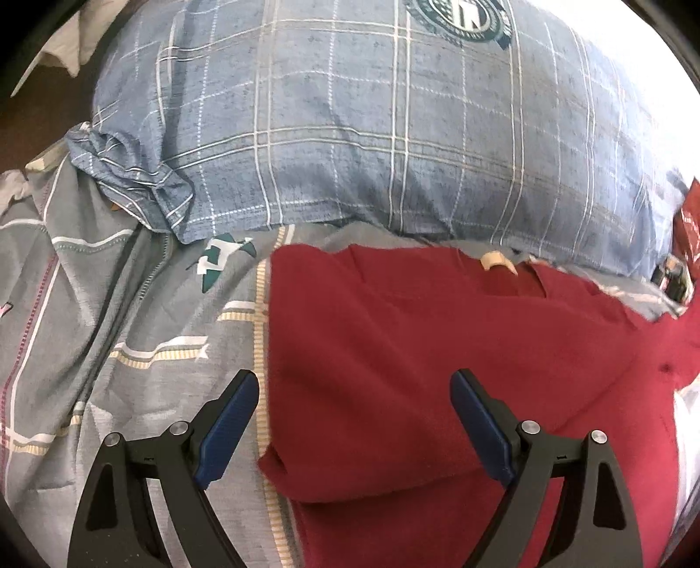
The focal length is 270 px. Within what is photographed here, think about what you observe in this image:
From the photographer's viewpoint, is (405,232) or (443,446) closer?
(443,446)

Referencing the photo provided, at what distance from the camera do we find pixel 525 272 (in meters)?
0.254

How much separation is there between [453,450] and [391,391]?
47 millimetres

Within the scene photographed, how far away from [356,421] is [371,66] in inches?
12.73

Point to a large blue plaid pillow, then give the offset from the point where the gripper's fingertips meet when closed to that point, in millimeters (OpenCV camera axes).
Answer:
(372, 122), offset (21, -216, 107)

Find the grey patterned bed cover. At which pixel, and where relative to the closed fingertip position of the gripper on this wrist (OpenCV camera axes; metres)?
[131,315], offset (-0.194, -0.019, 0.048)

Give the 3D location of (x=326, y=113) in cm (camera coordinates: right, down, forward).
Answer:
(-2.7, -18.9, 23.1)

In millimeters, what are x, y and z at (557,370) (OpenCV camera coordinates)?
(157, 56, 158)

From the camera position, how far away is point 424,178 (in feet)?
0.877

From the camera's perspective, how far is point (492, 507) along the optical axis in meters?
0.096

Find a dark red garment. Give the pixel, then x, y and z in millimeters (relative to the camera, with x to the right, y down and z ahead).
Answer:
(416, 332), at (42, 23, 175)

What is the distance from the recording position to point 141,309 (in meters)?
0.189

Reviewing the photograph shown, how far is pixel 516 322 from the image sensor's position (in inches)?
7.46

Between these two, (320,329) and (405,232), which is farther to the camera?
(405,232)

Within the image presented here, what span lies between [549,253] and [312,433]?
0.389 metres

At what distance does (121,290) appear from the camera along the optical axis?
0.176 metres

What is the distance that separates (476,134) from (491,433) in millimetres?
305

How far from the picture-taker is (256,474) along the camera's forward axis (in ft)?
0.375

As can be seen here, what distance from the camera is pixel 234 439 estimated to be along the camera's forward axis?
81 millimetres
